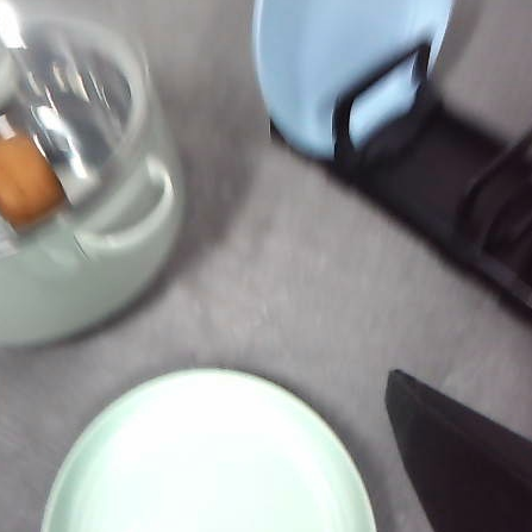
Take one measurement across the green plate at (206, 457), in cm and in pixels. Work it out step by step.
Real size ≈ 17.9 cm
Opposite edges: (67, 458), (350, 458)
Apparent size = 350 - 67 = 283 px
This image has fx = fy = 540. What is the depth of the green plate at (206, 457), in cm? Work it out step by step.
Distance from the camera = focal length × real size / apparent size = 540 × 17.9 / 283 = 34.2 cm
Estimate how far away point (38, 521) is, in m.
0.362
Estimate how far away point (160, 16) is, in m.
0.641
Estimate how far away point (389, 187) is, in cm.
44.5
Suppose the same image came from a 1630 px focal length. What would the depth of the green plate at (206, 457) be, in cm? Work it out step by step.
Distance from the camera = focal length × real size / apparent size = 1630 × 17.9 / 283 = 103.1 cm
